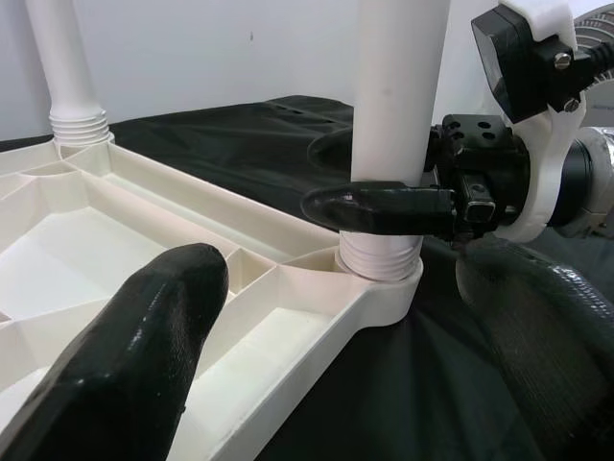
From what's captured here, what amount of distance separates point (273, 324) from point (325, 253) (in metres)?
0.053

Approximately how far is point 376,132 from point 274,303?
0.113 metres

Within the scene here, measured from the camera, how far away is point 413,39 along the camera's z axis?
16.1cm

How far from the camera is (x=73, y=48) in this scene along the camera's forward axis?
1.041ft

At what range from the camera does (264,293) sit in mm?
220

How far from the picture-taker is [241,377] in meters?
0.189

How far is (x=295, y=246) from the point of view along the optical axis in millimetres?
261

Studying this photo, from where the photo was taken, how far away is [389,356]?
21.7 cm

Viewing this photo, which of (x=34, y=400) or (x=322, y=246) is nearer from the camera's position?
(x=34, y=400)

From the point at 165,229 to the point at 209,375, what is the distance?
0.129 meters

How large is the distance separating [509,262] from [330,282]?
145 millimetres

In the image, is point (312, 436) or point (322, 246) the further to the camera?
point (322, 246)

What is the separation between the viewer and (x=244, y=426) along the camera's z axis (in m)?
0.144

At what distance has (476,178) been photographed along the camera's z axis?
183 mm

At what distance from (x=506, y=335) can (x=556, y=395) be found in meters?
0.016

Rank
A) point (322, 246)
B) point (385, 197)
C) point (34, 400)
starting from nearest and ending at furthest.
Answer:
point (34, 400) < point (385, 197) < point (322, 246)

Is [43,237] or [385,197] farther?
[43,237]

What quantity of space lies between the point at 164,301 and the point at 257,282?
0.482 feet

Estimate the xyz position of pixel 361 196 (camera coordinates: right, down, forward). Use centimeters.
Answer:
(2.3, -1.5, 17.7)

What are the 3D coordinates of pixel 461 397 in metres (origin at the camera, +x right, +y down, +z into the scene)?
(0.077, 0.086, 0.199)

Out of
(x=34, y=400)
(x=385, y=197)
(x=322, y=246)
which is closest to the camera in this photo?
(x=34, y=400)

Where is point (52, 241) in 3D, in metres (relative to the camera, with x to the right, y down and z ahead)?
(-0.194, 0.009, 0.291)

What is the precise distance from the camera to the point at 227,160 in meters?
0.482
